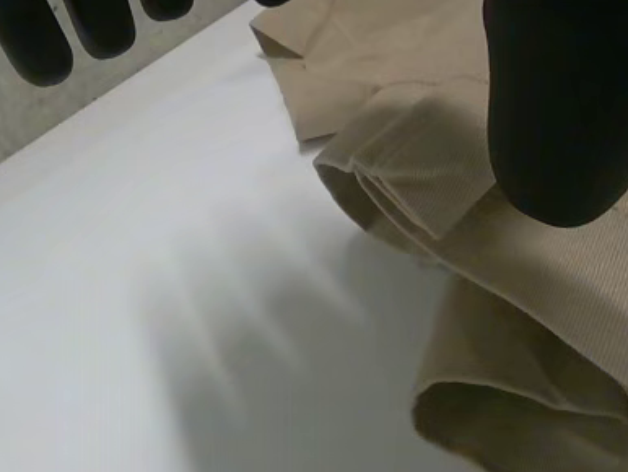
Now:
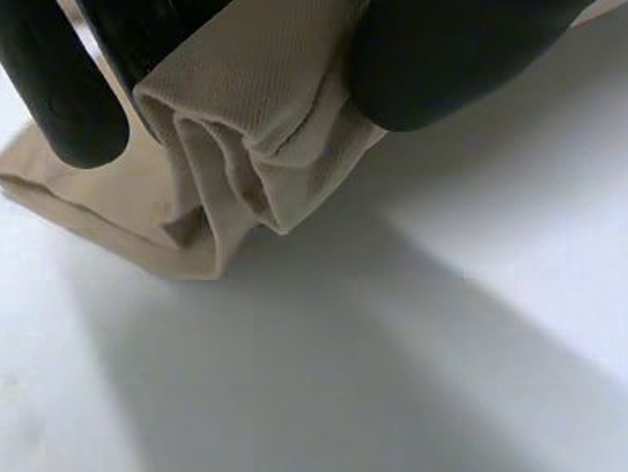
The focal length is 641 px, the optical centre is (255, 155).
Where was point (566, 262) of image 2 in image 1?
out of view
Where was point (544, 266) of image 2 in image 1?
out of view
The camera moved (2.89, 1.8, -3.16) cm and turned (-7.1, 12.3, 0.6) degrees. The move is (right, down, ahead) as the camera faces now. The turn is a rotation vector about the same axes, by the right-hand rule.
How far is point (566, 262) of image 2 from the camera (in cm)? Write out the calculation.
Same point in image 1: out of view, so can't triangulate
Depth ≈ 17.5 cm
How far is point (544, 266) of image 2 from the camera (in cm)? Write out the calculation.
Same point in image 1: out of view, so can't triangulate
Depth ≈ 17.6 cm
